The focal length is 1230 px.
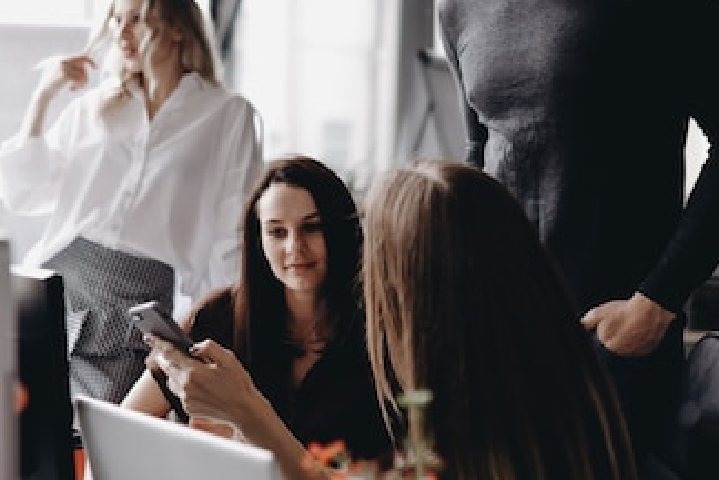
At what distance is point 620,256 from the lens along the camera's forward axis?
2006 mm

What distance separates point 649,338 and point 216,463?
3.60 feet

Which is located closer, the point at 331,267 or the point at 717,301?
the point at 331,267

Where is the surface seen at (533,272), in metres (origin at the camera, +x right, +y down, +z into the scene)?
(0.18, 0.03, 1.27)

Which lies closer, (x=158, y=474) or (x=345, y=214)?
(x=158, y=474)

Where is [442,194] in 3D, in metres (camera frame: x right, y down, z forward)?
(0.09, -0.05, 1.28)

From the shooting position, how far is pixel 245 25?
4.47 metres

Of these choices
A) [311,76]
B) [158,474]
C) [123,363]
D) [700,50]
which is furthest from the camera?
[311,76]

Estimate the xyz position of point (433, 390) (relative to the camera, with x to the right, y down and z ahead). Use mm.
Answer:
(74, 150, 1242)

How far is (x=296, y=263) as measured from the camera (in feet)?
6.68

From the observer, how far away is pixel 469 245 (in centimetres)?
126

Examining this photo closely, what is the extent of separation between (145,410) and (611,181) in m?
0.83

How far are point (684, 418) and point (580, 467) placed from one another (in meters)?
0.55

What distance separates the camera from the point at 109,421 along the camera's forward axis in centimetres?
109

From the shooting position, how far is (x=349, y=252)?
2090mm

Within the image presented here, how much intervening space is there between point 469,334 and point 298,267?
0.83 metres

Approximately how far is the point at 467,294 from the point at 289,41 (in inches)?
128

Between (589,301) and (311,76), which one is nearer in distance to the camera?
(589,301)

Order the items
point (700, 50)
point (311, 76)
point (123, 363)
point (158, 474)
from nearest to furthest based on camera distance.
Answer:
point (158, 474), point (700, 50), point (123, 363), point (311, 76)

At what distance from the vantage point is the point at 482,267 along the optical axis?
125 centimetres

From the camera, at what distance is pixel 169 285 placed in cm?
296

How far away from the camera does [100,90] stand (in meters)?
3.04

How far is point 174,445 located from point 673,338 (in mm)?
1208
